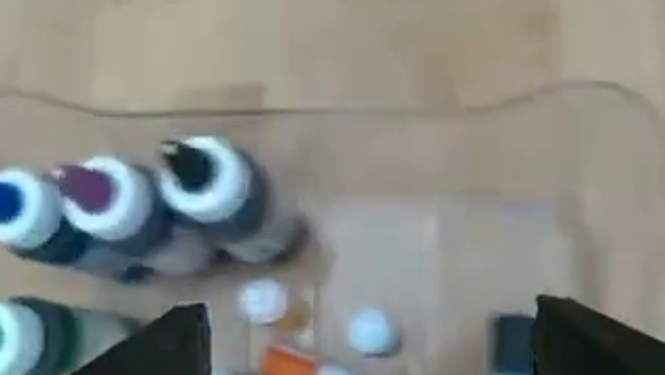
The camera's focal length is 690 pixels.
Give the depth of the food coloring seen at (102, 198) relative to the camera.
23.6 cm

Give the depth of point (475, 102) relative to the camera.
31.4 cm

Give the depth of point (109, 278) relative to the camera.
32.2 cm

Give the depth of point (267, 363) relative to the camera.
29.2 cm

